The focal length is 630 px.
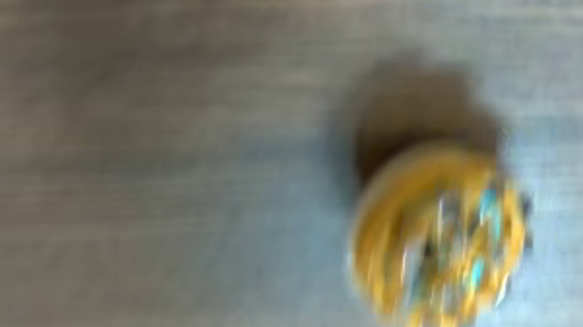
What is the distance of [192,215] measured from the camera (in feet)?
0.67

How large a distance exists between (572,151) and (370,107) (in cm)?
6.2

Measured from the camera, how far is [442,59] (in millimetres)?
171

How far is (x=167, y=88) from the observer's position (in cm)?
18.3

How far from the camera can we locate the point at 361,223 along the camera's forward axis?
6.92 inches

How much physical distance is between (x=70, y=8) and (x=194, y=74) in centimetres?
3.4

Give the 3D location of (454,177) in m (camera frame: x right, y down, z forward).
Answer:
(0.044, 0.004, 0.168)

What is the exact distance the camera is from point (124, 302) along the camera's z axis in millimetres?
223

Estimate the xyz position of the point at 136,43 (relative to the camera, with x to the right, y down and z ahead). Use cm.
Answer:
(-4.0, -3.1, 17.8)

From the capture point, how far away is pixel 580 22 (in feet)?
0.53

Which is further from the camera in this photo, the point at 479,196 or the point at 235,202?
the point at 235,202

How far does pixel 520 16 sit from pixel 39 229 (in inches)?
6.26

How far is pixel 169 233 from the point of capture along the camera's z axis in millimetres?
207

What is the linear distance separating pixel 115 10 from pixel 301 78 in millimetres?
51

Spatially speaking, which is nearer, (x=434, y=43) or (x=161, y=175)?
(x=434, y=43)

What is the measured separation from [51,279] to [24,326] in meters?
0.03

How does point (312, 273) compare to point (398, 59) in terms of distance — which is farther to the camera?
point (312, 273)

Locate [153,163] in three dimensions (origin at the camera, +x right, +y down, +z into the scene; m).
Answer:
(-0.040, 0.001, 0.195)

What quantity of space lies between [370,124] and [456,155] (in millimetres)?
26

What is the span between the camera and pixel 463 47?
16.9 centimetres

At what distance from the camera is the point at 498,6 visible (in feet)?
0.53
